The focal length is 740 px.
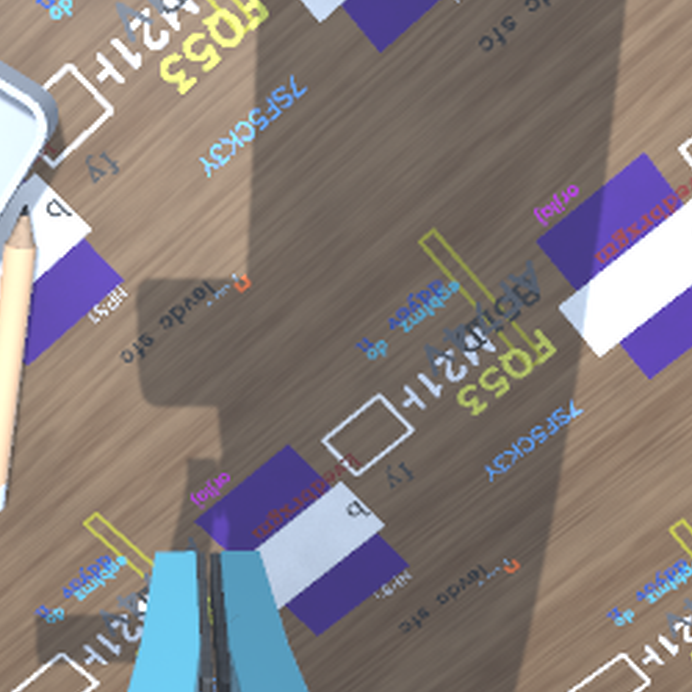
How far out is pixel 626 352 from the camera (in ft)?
0.960

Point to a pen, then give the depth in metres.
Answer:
(6, 366), 0.227 metres

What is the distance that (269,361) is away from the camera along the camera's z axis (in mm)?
260

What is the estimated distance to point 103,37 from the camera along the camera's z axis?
0.200 metres

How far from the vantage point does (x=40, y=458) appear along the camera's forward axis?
0.254 m

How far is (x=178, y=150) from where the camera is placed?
221mm

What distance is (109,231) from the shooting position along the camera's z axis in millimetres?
226
